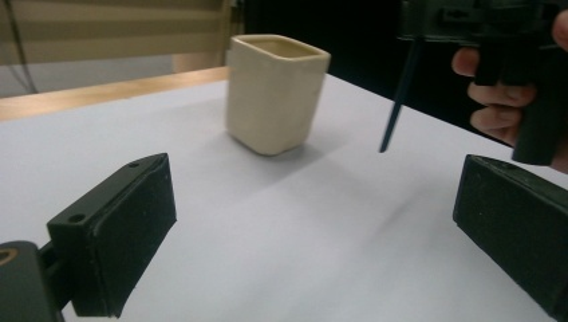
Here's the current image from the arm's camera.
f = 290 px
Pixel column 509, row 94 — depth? 0.207 meters or so.
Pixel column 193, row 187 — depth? 0.261 meters or so.
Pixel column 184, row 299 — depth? 0.177 meters or so.
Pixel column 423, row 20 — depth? 0.182 meters or so.
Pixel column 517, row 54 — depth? 0.184 meters or so.
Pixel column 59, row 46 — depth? 1.268 meters or so.
